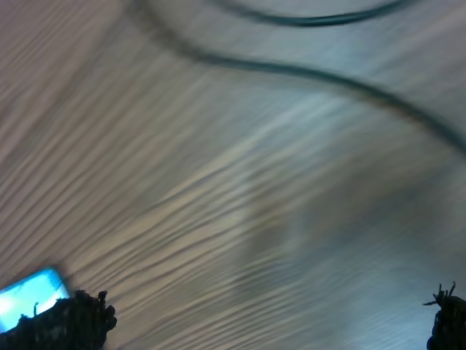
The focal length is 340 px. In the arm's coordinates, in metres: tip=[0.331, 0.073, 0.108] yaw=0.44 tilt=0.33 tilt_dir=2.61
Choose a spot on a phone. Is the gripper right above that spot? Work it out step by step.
Phone: at (40, 289)
Where the gripper would land: (310, 215)
Error right in the image ≈ -0.197 m
Error up in the image ≈ -0.066 m
Image right, in the arm's axes = (cos(yaw), sin(yaw)) = (cos(0.44), sin(0.44)) = (0.905, 0.426)
Image up, in the arm's axes = (-sin(yaw), cos(yaw)) = (-0.426, 0.905)
Move = error right × image right + error up × image up = -0.197 × (0.905, 0.426) + (-0.066) × (-0.426, 0.905) = (-0.150, -0.144) m
Goal = tip + move = (0.331, 0.073) + (-0.150, -0.144) = (0.181, -0.071) m
Length of the move = √((-0.150)² + (-0.144)²) = 0.208 m
Lined up (within 0.02 m)? 0.208 ≥ 0.02, so no
